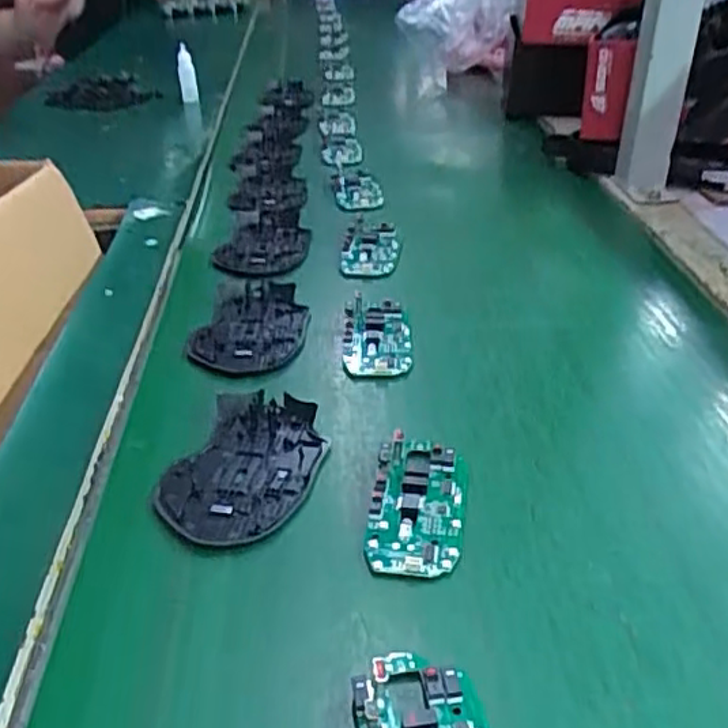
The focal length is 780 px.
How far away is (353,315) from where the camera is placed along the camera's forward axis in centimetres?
52.4

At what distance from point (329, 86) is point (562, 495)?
1.955ft

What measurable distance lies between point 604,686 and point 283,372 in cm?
26.0

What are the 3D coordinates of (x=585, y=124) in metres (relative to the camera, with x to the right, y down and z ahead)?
(0.206, -0.220, 0.755)

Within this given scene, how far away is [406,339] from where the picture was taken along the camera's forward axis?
50.9 cm

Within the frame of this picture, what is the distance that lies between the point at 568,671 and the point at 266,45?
30.59 inches

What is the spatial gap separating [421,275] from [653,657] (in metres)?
0.350

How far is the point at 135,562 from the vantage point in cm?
35.5

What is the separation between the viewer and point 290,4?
1020 millimetres

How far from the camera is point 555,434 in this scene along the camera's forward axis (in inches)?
16.81

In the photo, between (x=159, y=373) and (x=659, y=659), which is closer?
(x=659, y=659)

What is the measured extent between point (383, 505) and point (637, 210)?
1.362ft

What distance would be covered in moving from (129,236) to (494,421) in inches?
13.22

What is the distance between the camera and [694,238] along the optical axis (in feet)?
2.083

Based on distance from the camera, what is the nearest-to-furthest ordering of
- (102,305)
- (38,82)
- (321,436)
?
1. (321,436)
2. (102,305)
3. (38,82)

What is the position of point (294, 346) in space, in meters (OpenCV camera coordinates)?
(-0.045, -0.010, 0.504)

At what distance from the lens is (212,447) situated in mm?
413

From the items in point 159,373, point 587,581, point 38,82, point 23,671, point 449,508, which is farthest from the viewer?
point 38,82

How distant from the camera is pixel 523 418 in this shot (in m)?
0.440

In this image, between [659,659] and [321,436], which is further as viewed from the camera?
[321,436]

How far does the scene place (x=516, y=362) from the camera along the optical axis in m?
0.481

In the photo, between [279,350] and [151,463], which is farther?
[279,350]

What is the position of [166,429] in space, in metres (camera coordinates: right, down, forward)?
(-0.108, 0.037, 0.427)
